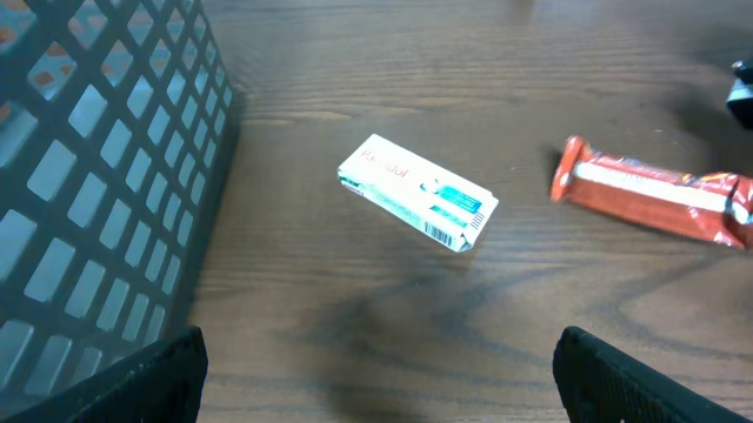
### How much is the width of the white carton? Answer in inches. A rough figure will do.
Around 2 inches.

### Depth reading at the grey basket? Answer in inches. A rough figure will do.
Around 8 inches.

### what is distance of the white carton to the camera
Answer in inches. A rough figure will do.
Around 12 inches.

